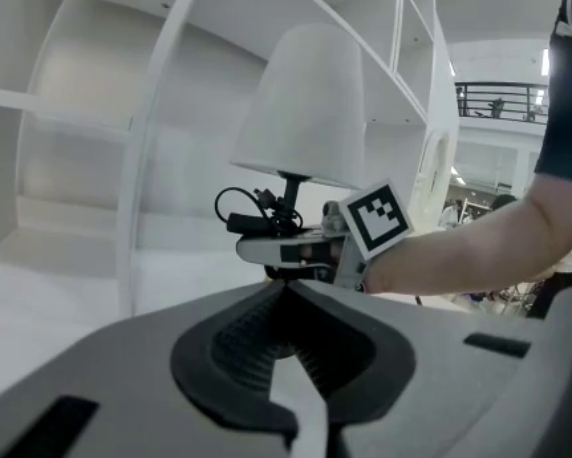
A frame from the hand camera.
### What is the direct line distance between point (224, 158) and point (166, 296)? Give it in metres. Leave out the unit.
0.319

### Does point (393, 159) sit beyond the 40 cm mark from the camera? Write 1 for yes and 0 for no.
1

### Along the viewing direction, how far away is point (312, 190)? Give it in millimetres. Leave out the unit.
635

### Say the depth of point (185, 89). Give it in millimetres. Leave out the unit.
331

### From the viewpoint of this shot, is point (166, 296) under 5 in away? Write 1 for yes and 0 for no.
0

